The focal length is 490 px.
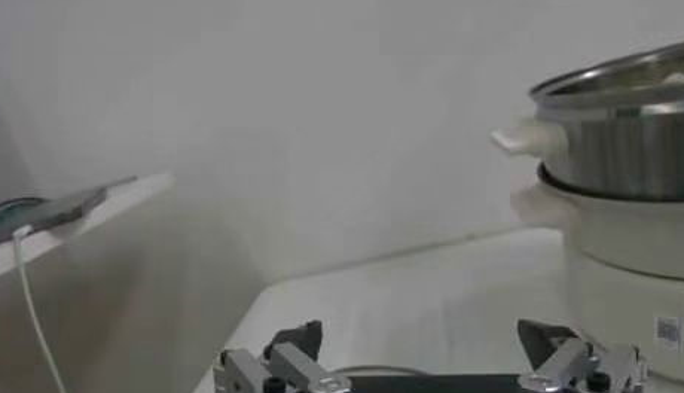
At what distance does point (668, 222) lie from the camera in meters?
0.287

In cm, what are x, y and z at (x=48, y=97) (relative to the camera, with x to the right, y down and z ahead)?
(-42.9, -14.4, 77.2)

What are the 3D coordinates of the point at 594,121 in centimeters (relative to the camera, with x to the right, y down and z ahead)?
(16.8, -5.0, 31.0)

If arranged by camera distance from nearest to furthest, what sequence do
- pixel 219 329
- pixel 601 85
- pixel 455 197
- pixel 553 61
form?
1. pixel 601 85
2. pixel 553 61
3. pixel 455 197
4. pixel 219 329

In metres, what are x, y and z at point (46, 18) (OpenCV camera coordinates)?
(-0.412, -0.249, 0.742)

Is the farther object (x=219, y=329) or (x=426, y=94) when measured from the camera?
(x=219, y=329)

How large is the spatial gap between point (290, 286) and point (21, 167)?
45.8 cm

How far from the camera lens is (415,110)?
690 mm

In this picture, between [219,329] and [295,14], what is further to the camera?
[219,329]

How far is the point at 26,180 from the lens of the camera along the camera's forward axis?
2.666 feet

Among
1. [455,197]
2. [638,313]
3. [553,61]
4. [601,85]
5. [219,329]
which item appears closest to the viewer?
[638,313]

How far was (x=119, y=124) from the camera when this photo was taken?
764mm

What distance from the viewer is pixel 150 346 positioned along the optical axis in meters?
0.857

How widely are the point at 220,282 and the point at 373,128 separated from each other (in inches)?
13.78

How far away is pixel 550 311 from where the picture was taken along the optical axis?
46.7cm

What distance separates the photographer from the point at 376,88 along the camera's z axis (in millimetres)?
691

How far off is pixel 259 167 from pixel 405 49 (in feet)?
0.892

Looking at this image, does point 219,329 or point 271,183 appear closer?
point 271,183

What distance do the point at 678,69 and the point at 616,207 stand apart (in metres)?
0.257

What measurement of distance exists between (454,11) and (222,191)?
425 mm

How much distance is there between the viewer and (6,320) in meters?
0.892

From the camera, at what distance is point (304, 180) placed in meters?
0.741

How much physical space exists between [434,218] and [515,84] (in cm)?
22.2
